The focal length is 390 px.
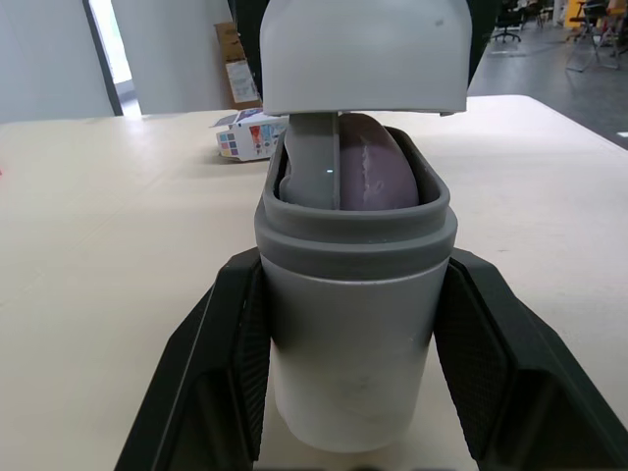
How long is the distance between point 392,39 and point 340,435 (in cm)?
8.6

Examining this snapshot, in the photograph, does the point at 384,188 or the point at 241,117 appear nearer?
the point at 384,188

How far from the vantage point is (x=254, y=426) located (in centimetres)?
7.0

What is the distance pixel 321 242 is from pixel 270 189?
0.053 feet

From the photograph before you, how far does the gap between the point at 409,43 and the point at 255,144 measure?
11.94 inches

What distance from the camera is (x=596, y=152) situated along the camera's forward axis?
0.341 m

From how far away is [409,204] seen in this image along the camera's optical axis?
0.077m

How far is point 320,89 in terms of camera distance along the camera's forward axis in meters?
0.067

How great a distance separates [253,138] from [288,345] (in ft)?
0.971

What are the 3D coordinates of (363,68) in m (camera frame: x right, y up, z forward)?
(0.008, 0.029, 0.066)

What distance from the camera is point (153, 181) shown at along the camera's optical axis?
1.170 feet

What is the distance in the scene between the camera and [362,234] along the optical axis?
0.067m

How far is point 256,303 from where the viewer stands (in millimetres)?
76

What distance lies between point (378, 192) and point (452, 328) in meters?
0.032

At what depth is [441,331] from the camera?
87mm

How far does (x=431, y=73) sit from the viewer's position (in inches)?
2.69

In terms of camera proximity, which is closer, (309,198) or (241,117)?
(309,198)

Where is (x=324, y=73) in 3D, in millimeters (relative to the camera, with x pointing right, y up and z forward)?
(2, 28, 67)

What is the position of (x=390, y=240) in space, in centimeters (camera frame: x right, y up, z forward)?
(1.3, -0.1, 6.8)
